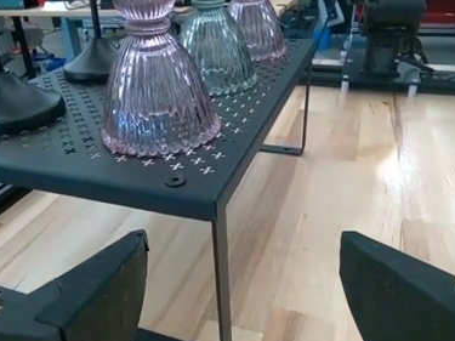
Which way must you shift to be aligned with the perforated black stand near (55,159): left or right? left
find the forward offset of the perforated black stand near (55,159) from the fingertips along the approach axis approx. 100 mm
